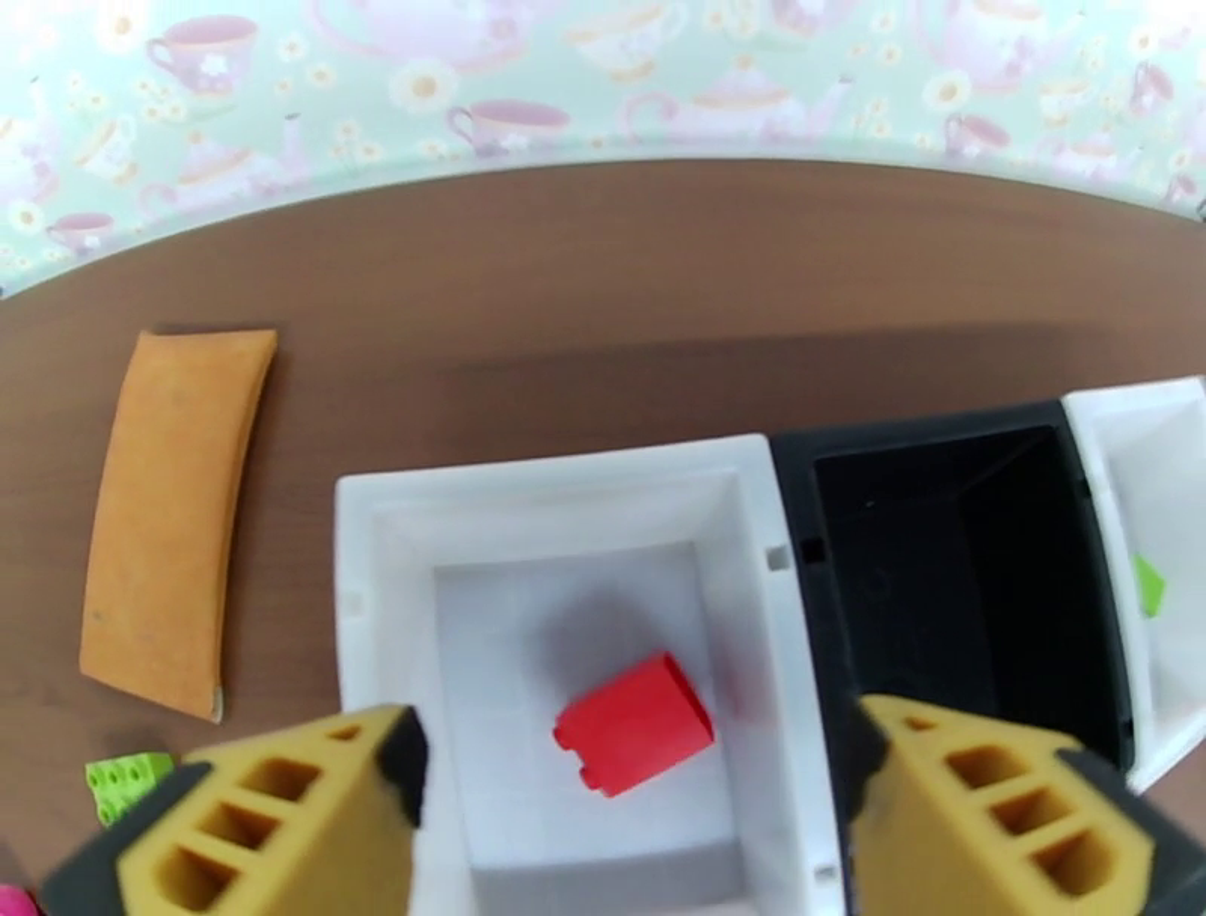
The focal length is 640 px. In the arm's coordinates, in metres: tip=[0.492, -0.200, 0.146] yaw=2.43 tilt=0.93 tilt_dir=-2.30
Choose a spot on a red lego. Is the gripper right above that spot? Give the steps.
Red lego: at (638, 723)
Going straight down, the gripper lands at: (614, 734)
Offset right in the image ≈ 0.008 m
Offset up in the image ≈ 0.003 m
Image right, in the arm's axes = (cos(yaw), sin(yaw)) = (cos(2.43), sin(2.43)) = (-0.757, 0.653)
Image up, in the arm's axes = (-sin(yaw), cos(yaw)) = (-0.653, -0.757)
Move = offset right × image right + offset up × image up = 0.008 × (-0.757, 0.653) + 0.003 × (-0.653, -0.757) = (-0.008, 0.003) m
New position = tip + move = (0.492, -0.200) + (-0.008, 0.003) = (0.484, -0.197) m
Length of the move = √((-0.008)² + 0.003²) = 0.009 m
Lined up (within 0.02 m)? 0.009 < 0.02, so yes
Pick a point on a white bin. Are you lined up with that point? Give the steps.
White bin: at (499, 586)
Going straight down, the gripper lands at: (614, 734)
Offset right in the image ≈ -0.041 m
Offset up in the image ≈ 0.053 m
Image right, in the arm's axes = (cos(yaw), sin(yaw)) = (cos(2.43), sin(2.43)) = (-0.757, 0.653)
Image up, in the arm's axes = (-sin(yaw), cos(yaw)) = (-0.653, -0.757)
Move = offset right × image right + offset up × image up = -0.041 × (-0.757, 0.653) + 0.053 × (-0.653, -0.757) = (-0.004, -0.067) m
New position = tip + move = (0.492, -0.200) + (-0.004, -0.067) = (0.488, -0.267) m
Length of the move = √((-0.004)² + (-0.067)²) = 0.067 m
Lined up (within 0.02 m)? 0.067 ≥ 0.02, so no
